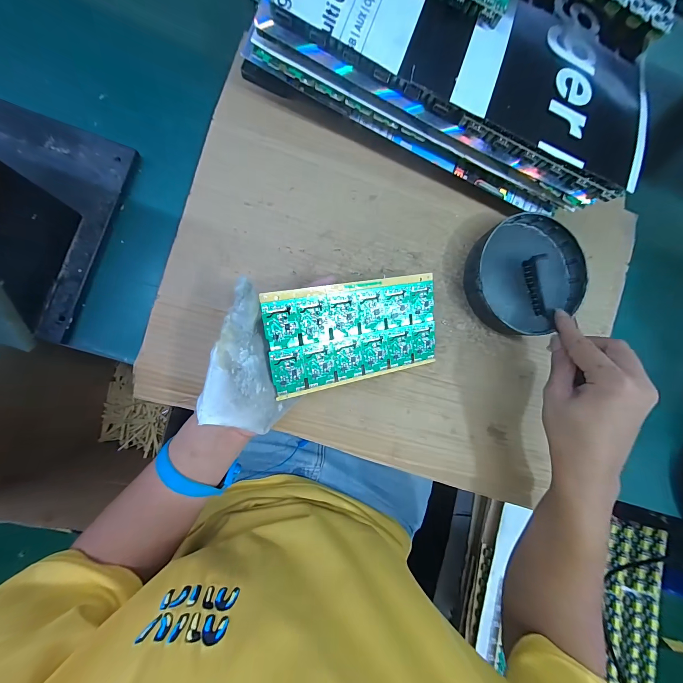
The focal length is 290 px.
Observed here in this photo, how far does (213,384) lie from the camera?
23.2 cm

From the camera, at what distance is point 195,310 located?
29.6cm

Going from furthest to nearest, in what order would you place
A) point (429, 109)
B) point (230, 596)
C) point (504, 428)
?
point (504, 428)
point (429, 109)
point (230, 596)

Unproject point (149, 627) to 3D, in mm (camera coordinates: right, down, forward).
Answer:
(-129, 193, 197)

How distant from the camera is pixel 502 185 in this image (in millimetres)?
324

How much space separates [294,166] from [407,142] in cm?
12.1

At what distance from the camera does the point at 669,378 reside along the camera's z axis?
39.6 centimetres

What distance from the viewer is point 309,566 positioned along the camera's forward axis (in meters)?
0.277

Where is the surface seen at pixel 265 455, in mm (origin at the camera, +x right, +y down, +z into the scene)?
(-118, 178, 456)

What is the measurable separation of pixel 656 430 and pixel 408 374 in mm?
372

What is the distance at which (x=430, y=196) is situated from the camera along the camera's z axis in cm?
33.9

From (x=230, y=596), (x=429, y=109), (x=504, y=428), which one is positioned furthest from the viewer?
(x=504, y=428)

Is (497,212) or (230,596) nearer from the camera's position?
(230,596)

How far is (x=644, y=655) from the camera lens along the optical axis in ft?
2.003

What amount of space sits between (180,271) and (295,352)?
5.70 inches

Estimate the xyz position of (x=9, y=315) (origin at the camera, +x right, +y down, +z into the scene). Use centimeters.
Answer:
(-27.4, -2.2, 24.1)

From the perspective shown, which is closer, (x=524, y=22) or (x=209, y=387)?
(x=209, y=387)

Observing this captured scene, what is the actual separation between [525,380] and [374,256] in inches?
9.14

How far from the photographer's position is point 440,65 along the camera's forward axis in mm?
253

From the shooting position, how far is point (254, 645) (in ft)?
0.634

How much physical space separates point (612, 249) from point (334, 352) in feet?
1.267

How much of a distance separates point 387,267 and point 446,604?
0.894 metres

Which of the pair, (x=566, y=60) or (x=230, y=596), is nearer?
(x=230, y=596)
